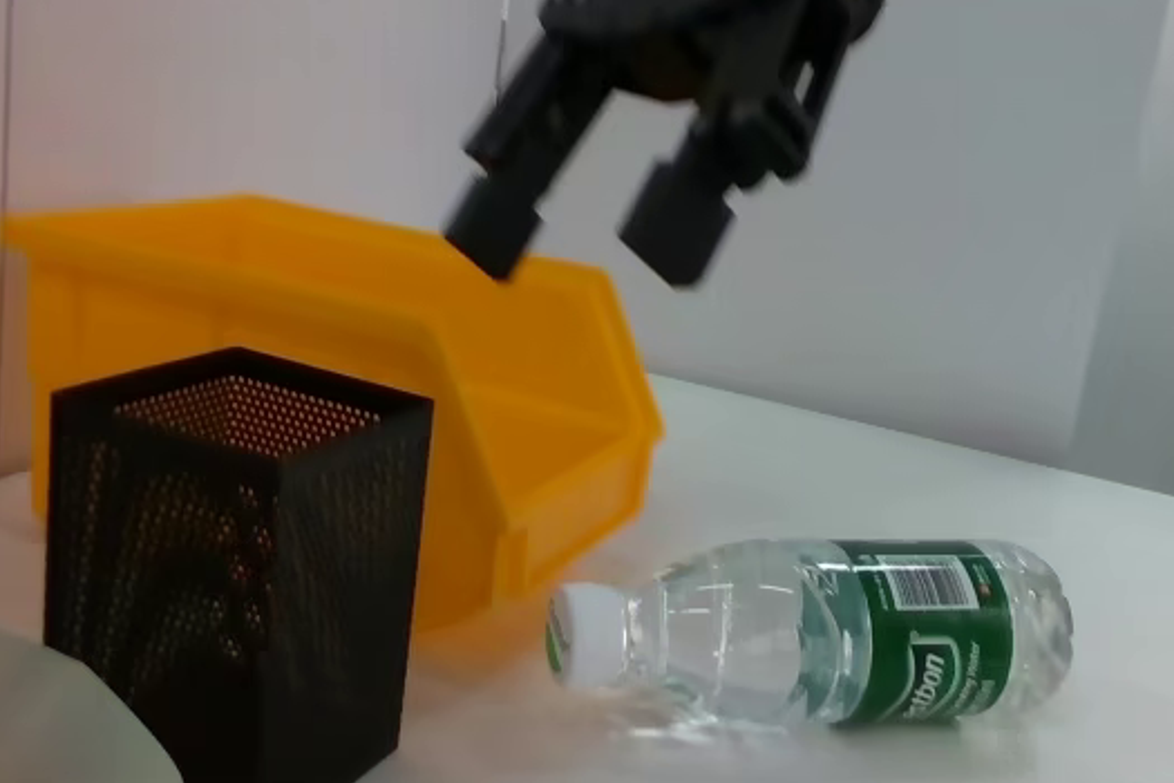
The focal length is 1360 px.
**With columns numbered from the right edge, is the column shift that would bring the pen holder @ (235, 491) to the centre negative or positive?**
negative

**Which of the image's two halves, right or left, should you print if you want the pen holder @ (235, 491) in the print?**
left

